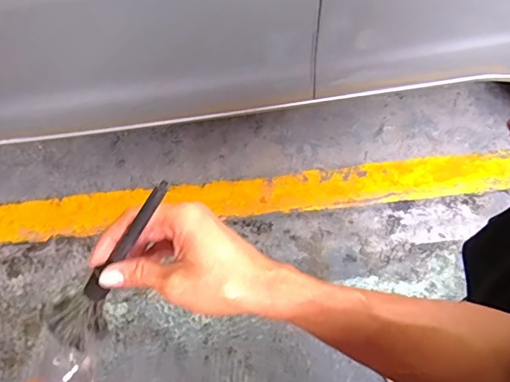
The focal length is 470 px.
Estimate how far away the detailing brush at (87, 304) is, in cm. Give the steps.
Opposite edges: (157, 184), (83, 350)
Real span across the view ≈ 14.4 cm
Apparent span = √((157 - 83)² + (350 - 184)²) = 182 px
Depth = focal length × real span / apparent span = 470 × 14.4 / 182 = 37.2 cm
